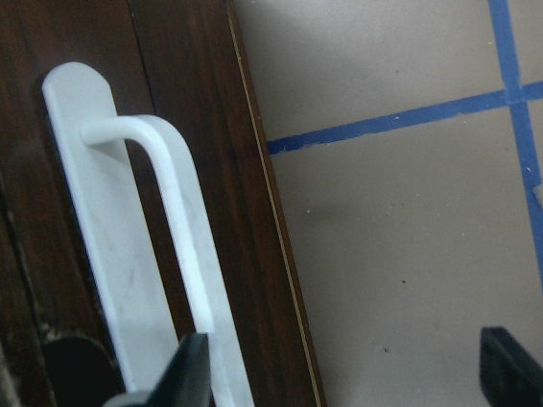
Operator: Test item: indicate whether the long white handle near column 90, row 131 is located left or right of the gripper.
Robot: left
